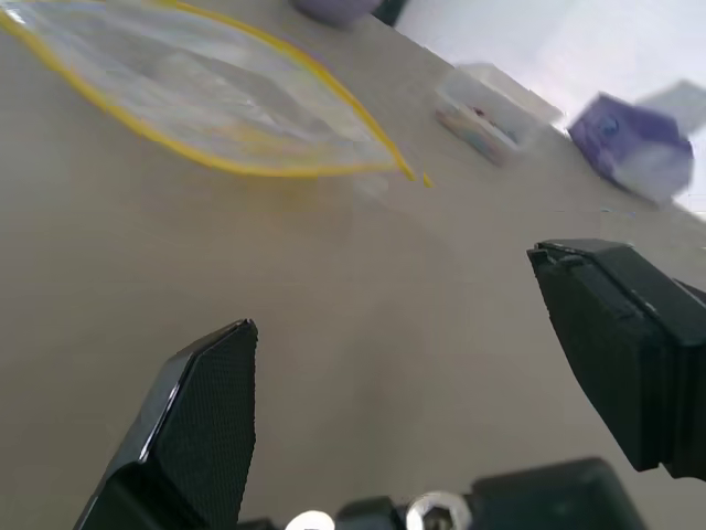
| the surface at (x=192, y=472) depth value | 7 cm |
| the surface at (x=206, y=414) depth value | 8 cm |
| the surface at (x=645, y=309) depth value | 6 cm |
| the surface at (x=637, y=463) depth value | 7 cm |
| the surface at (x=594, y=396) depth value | 8 cm |
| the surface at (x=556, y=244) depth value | 9 cm |
